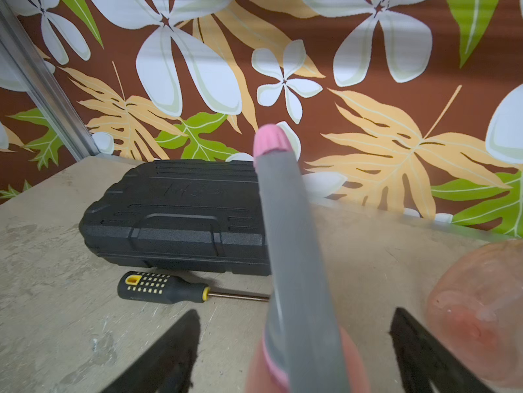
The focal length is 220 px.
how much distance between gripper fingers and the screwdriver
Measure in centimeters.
Close to 20.7 cm.
